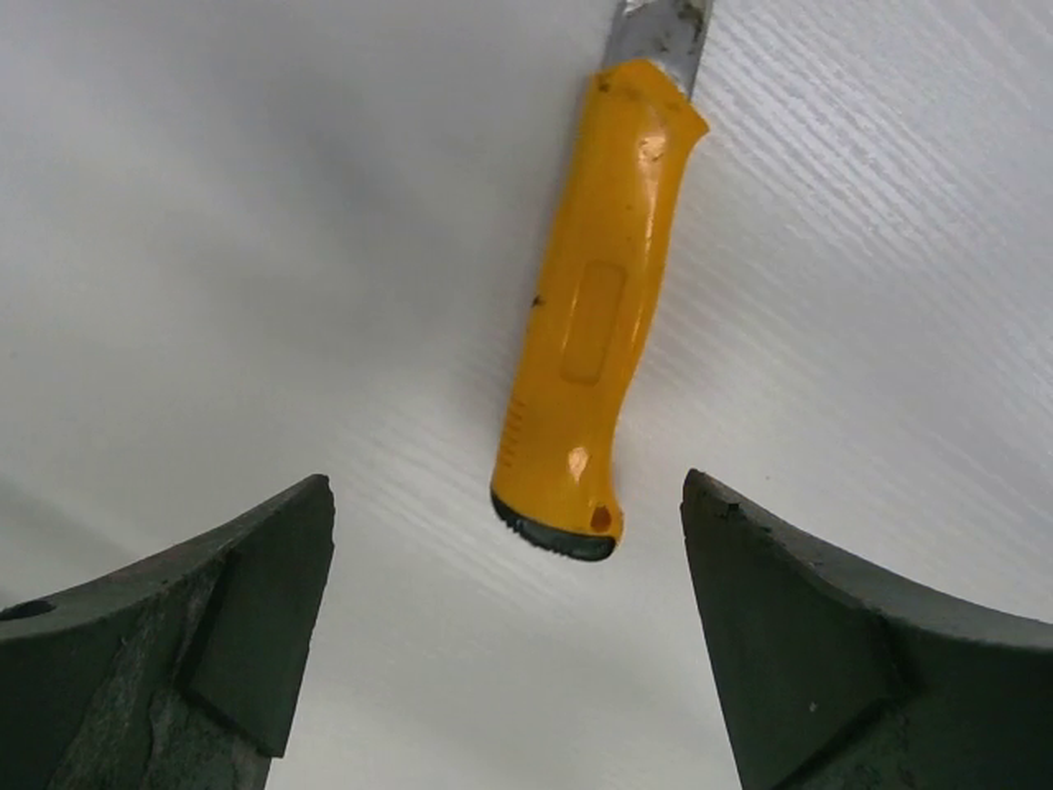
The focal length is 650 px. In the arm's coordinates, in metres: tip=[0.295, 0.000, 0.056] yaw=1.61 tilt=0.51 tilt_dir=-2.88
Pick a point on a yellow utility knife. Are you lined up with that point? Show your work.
Yellow utility knife: pixel (591, 313)
Going straight down, the gripper lands at: (522, 445)
Gap right in the image ≈ 0.017 m
Gap up in the image ≈ 0.035 m
Image right, in the arm's axes = (cos(yaw), sin(yaw)) = (cos(1.61), sin(1.61)) = (-0.039, 0.999)
Image up, in the arm's axes = (-sin(yaw), cos(yaw)) = (-0.999, -0.039)
Move = gap right * image right + gap up * image up = 0.017 * (-0.039, 0.999) + 0.035 * (-0.999, -0.039) = (-0.036, 0.016) m
Target = tip + move = (0.295, 0.000) + (-0.036, 0.016) = (0.259, 0.016) m
Length of the move = sqrt((-0.036)^2 + 0.016^2) = 0.039 m
Lined up (within 0.02 m)? 0.039 >= 0.02, so no
